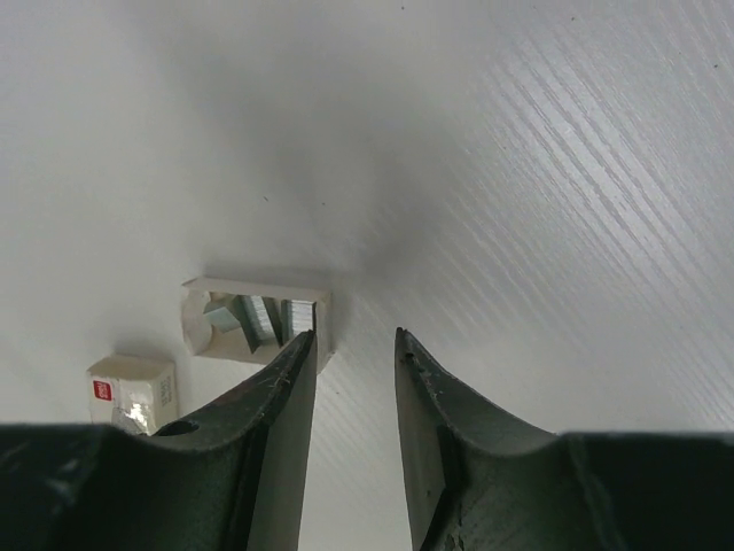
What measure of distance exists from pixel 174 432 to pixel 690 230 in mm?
157

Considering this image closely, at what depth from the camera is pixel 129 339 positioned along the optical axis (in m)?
0.194

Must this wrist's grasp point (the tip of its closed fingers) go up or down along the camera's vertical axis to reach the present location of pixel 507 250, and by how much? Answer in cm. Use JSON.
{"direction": "up", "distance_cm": 3.0}

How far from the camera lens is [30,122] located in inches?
6.78

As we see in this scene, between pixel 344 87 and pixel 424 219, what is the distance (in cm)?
5.1

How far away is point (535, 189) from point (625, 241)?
34 mm

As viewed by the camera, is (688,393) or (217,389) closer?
(688,393)

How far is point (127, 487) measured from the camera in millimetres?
37

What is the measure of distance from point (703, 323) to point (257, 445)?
6.06 inches

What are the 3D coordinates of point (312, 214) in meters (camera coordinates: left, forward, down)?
(0.020, 0.163, -0.024)

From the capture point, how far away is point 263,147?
15.9 centimetres

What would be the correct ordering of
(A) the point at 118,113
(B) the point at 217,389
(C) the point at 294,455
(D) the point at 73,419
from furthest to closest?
(D) the point at 73,419 → (B) the point at 217,389 → (A) the point at 118,113 → (C) the point at 294,455

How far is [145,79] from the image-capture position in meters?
0.159

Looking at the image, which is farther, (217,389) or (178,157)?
(217,389)

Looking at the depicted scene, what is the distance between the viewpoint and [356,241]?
163mm

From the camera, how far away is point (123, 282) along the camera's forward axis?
0.186 meters

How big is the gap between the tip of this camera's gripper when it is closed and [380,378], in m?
0.035

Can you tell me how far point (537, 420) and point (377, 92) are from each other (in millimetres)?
133

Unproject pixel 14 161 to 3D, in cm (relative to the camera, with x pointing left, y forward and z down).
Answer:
(14.1, 17.8, -4.7)

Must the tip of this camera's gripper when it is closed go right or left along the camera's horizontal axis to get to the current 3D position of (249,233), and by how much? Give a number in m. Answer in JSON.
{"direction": "left", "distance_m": 0.041}

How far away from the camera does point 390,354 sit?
17.4 cm

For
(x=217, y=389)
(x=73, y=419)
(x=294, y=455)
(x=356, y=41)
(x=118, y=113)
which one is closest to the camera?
(x=294, y=455)

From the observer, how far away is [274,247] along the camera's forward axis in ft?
0.555

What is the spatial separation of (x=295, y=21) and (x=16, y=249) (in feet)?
0.501

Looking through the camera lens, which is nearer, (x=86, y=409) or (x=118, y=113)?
(x=118, y=113)

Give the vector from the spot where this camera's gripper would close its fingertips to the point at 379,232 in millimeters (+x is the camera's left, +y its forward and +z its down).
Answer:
(-8, 11, -37)

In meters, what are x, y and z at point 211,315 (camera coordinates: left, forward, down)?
(0.061, 0.175, 0.014)
